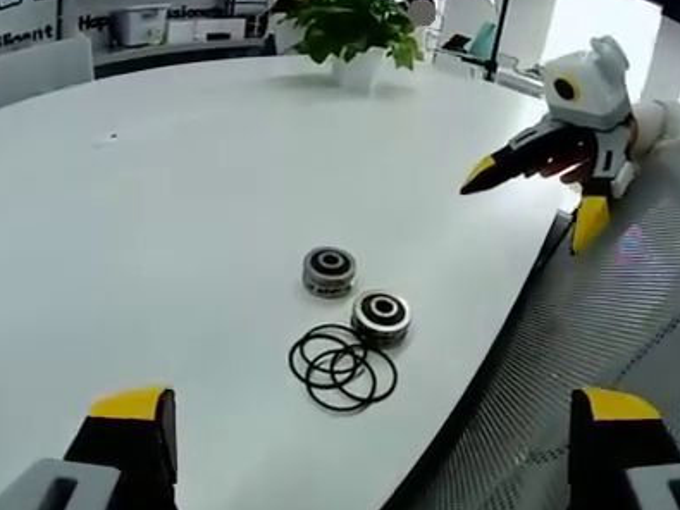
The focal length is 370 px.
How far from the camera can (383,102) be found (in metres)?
0.82

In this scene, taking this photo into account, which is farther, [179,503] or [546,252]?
[546,252]

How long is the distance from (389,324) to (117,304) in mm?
206

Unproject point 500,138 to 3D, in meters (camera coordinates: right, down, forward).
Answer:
(0.349, -0.255, 0.717)

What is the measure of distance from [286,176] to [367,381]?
290 mm

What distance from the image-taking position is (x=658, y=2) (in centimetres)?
247.7

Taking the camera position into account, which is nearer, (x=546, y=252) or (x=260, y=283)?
(x=260, y=283)

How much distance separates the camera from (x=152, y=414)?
87 millimetres

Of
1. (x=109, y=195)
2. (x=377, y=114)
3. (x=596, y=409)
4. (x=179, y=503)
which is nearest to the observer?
(x=596, y=409)

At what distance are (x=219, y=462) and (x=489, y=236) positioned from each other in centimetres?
34.2

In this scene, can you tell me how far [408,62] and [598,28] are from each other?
15.844ft

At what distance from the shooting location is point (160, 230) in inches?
12.70

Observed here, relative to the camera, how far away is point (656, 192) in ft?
0.72

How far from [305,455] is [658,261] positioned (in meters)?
0.26

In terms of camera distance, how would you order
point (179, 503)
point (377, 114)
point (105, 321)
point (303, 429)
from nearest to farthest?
point (179, 503)
point (303, 429)
point (105, 321)
point (377, 114)

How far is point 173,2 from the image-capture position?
2118 mm

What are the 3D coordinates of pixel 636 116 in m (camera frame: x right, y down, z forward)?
(0.279, -0.130, 0.243)

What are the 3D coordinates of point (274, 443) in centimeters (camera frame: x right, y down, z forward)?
(-3.9, 10.5, 18.3)

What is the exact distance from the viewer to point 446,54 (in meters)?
1.95

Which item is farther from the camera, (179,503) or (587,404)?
(179,503)

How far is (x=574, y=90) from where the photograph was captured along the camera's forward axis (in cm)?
23.8

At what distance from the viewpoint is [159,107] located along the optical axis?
63.1 centimetres

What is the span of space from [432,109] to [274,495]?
0.88 m
